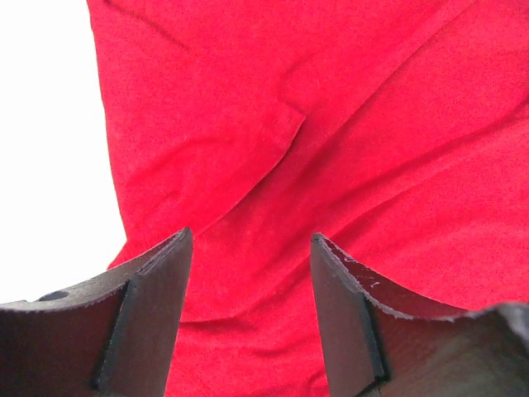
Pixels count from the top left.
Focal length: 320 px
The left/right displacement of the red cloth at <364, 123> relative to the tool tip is 8.0 cm right.
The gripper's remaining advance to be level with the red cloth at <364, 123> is 11.8 cm.
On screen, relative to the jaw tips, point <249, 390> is lower.
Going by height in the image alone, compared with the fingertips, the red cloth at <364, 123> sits higher.
